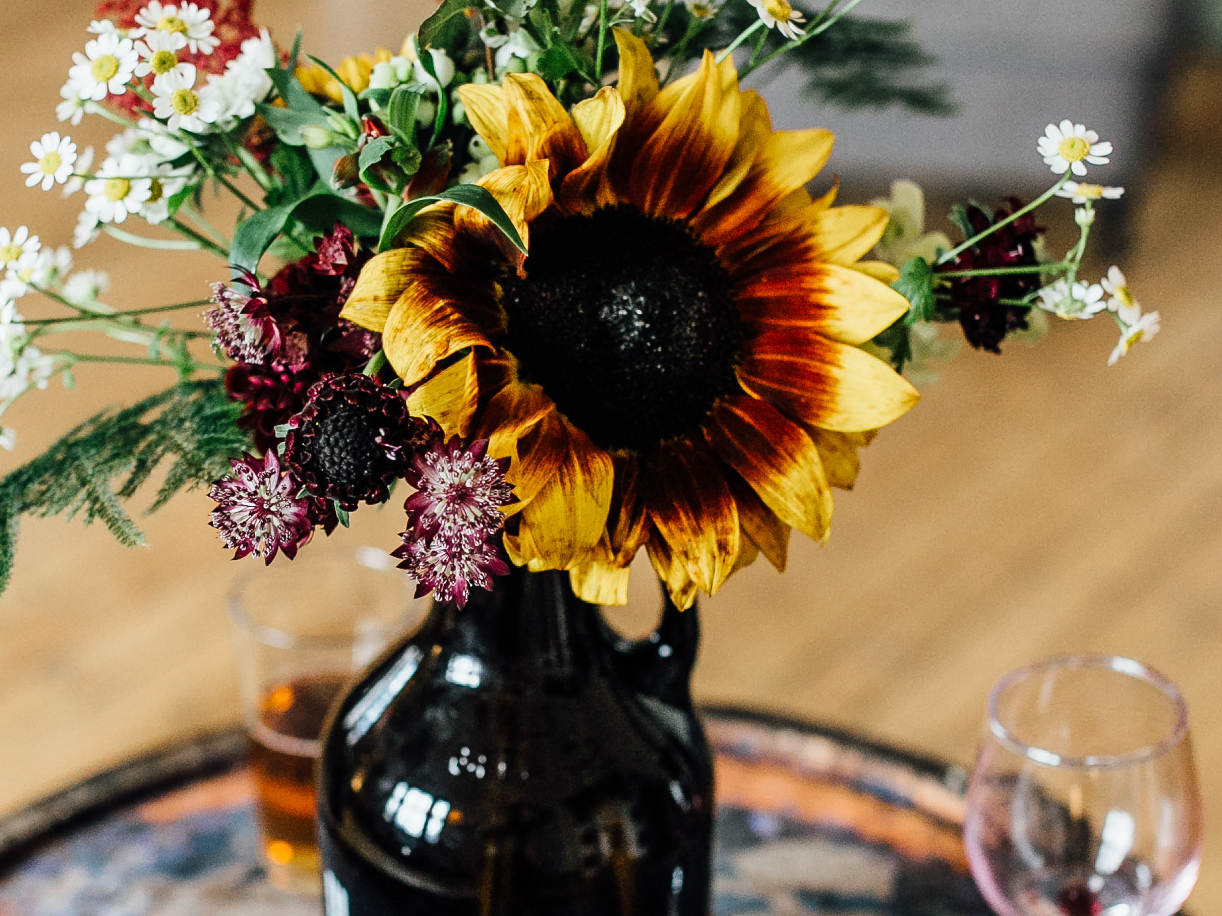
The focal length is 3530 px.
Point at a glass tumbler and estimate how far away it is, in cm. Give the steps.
Location: (308, 671)
Endpoints: (266, 860), (344, 532)
Apparent span = √((344 - 266)² + (860 - 532)²) = 337 px
True span ≈ 12.7 cm
Depth = focal length × true span / apparent span = 3530 × 12.7 / 337 = 133.0 cm
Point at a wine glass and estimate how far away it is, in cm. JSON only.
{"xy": [1083, 905], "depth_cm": 118.7}
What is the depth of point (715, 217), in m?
1.014
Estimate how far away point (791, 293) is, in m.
1.016
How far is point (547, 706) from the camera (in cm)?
110.7
